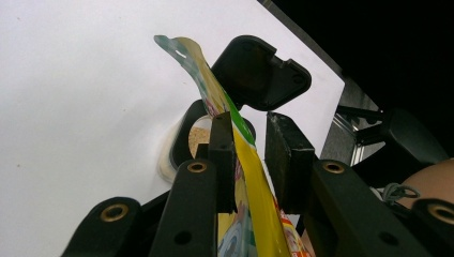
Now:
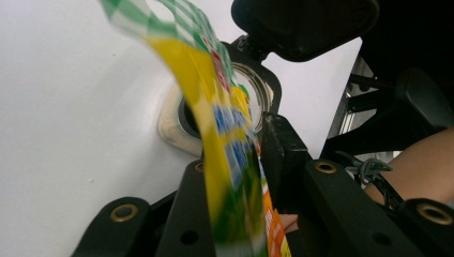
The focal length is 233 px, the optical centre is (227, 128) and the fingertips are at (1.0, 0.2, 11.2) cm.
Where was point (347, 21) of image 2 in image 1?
[292, 83]
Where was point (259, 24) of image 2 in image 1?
[234, 83]
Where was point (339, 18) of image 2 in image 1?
[286, 81]
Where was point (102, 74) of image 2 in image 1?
[114, 126]
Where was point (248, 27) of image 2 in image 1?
[224, 87]
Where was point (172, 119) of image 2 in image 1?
[169, 160]
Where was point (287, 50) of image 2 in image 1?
[256, 103]
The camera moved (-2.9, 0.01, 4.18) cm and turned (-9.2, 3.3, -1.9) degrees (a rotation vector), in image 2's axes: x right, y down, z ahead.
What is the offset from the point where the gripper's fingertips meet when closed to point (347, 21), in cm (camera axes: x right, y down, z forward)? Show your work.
Same point in image 1: (292, 83)
Lens distortion: small
Corrected for the turn = (292, 83) rotated by (9.2, -3.3, 1.9) degrees = (282, 46)
Parallax in x = 282 − 347 = -65 px
Pixels from centre = 282 − 227 = 55 px
Depth = (focal length × move right − pixels from centre × move ahead) / parallax = (233 × (-2.9) − 55 × 4.18) / (-65) = (-675.7 − 229.9) / (-65) = -905.6 / (-65) = 13.9 cm
Right of the camera = (x − centre x) × depth / focal length = (347 − 227) × 13.9 / 233 = 7.2 cm
Down from the camera = (y − centre y) × depth / focal length = (21 − 128) × 13.9 / 233 = -6.4 cm
From the fingertips = (right, down, depth) − fingertips = (7.2, -6.4, 13.9) − (1.0, 0.2, 11.2) = (6.2, -6.6, 2.7) cm
If I closed now, would that point be between the fingertips? no
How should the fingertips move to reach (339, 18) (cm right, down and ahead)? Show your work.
Same point in image 1: (286, 81)
Lens distortion: small
Corrected for the turn = (286, 81) rotated by (9.2, -3.3, 1.9) degrees = (276, 43)
Parallax in x = 276 − 339 = -63 px
Pixels from centre = 276 − 227 = 49 px
Depth = (focal length × move right − pixels from centre × move ahead) / parallax = (233 × (-2.9) − 49 × 4.18) / (-63) = (-675.7 − 204.82) / (-63) = -880.52 / (-63) = 14.0 cm
Right of the camera ≈ 6.9 cm
Down from the camera ≈ -6.7 cm
From the fingertips = (right, down, depth) − fingertips = (6.9, -6.7, 14.0) − (1.0, 0.2, 11.2) = (5.9, -6.9, 2.8) cm
If I closed now, would that point be between the fingertips? no
